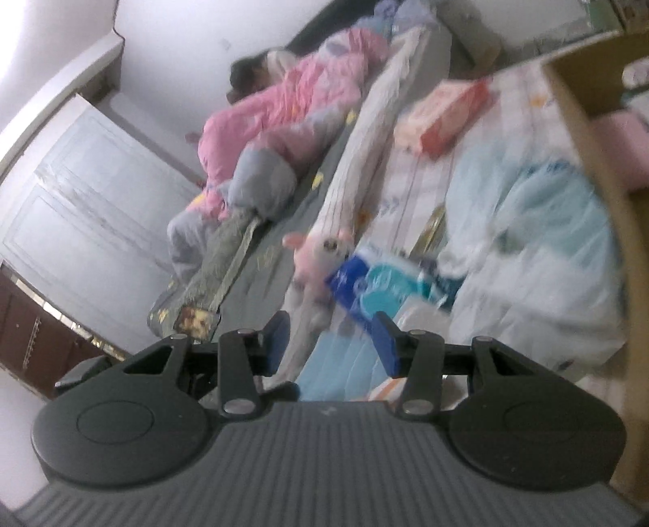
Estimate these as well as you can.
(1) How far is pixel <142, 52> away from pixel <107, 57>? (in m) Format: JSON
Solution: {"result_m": 0.49}
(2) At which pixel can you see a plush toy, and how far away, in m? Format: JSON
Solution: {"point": [320, 251], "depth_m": 0.46}
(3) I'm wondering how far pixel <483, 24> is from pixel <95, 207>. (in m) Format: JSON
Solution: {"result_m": 3.53}
